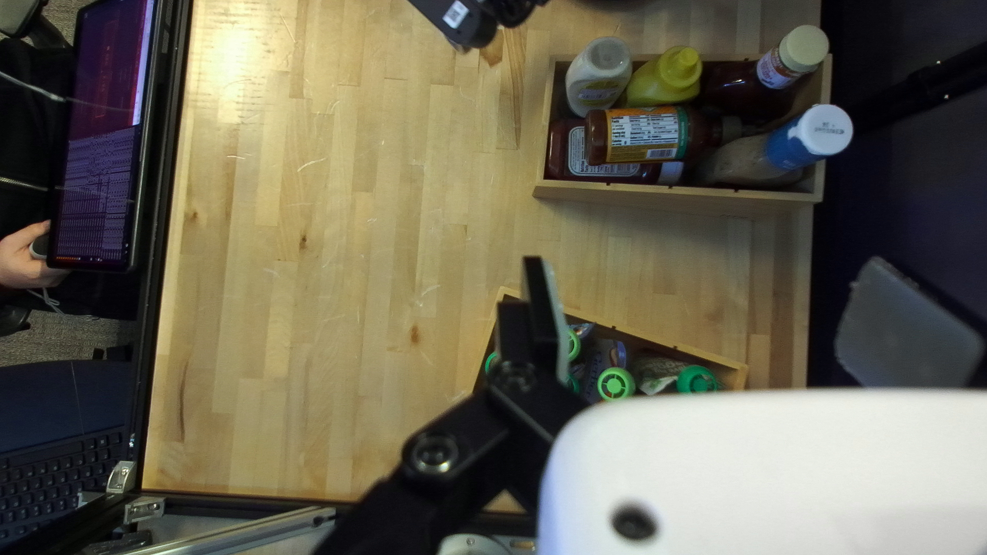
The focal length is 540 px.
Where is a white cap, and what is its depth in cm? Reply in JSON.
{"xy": [803, 47], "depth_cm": 43.3}
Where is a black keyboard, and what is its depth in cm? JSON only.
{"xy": [59, 469], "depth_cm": 80.2}
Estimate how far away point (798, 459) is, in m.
0.077
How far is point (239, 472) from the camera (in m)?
0.627
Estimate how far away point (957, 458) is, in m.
0.075
